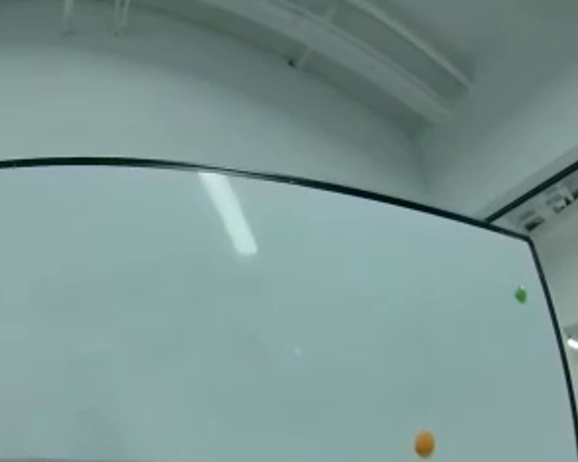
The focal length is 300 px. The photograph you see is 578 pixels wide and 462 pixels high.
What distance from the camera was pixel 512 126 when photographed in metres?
1.39

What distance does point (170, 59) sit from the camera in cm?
151.5

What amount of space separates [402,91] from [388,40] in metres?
0.34

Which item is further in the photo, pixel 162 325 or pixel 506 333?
pixel 506 333

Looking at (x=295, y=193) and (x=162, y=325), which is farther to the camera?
(x=295, y=193)

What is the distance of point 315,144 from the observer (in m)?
1.59

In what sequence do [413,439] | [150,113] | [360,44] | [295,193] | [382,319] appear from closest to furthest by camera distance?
1. [413,439]
2. [382,319]
3. [295,193]
4. [150,113]
5. [360,44]

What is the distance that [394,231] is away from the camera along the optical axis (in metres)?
0.50

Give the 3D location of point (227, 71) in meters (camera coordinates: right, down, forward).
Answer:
(-0.350, -0.876, 1.642)

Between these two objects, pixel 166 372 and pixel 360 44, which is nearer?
pixel 166 372

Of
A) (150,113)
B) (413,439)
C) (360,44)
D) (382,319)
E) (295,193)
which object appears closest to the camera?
(413,439)

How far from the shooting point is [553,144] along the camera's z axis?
1.13 metres

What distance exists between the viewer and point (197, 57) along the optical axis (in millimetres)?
1609

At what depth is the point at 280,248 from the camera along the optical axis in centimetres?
44.2

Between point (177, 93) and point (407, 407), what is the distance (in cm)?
154.6

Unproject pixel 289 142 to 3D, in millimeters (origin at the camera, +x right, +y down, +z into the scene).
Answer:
(-1, -438, 1512)

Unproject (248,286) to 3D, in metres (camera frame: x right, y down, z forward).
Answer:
(-0.055, 0.072, 0.397)

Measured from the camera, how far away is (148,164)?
0.51m

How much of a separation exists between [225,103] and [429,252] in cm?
131.9

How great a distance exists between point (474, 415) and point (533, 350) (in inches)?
8.01

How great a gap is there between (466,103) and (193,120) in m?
1.68

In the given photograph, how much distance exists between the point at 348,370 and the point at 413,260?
22.7 cm

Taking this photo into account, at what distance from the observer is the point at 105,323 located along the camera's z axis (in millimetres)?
341
